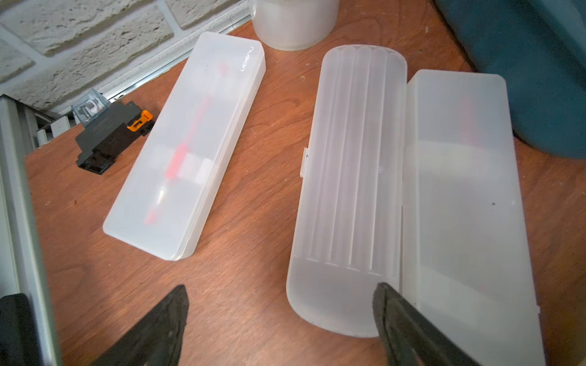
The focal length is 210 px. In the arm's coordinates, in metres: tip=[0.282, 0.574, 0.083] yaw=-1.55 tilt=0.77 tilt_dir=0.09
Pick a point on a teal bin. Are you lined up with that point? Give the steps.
Teal bin: at (522, 62)
Spot straight below the gripper: (288, 280)
Error right in the image ≈ 0.186 m
Error up in the image ≈ 0.150 m
Image right, in the arm's axes = (cos(yaw), sin(yaw)) = (cos(-1.55), sin(-1.55)) = (0.021, -1.000)
Image up, in the arm's axes = (-sin(yaw), cos(yaw)) = (1.000, 0.021)
Move = error right · image right + error up · image up = 0.186 · (0.021, -1.000) + 0.150 · (1.000, 0.021) = (0.154, -0.183) m
Target = tip + move = (0.282, 0.574) + (0.154, -0.183) = (0.436, 0.391) m
Distance to move = √(0.154² + (-0.183)²) = 0.239 m
Lined up (within 0.02 m)? 0.239 ≥ 0.02, so no
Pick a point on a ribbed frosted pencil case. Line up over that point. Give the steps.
Ribbed frosted pencil case: at (349, 174)
Spot straight below the gripper: (288, 280)
Error right in the image ≈ 0.049 m
Error up in the image ≈ 0.072 m
Image right, in the arm's axes = (cos(yaw), sin(yaw)) = (cos(-1.55), sin(-1.55)) = (0.021, -1.000)
Image up, in the arm's axes = (-sin(yaw), cos(yaw)) = (1.000, 0.021)
Move = error right · image right + error up · image up = 0.049 · (0.021, -1.000) + 0.072 · (1.000, 0.021) = (0.073, -0.047) m
Target = tip + move = (0.282, 0.574) + (0.073, -0.047) = (0.355, 0.527) m
Distance to move = √(0.073² + (-0.047)²) = 0.087 m
Lined up before moving (within 0.02 m)? 0.087 ≥ 0.02, so no
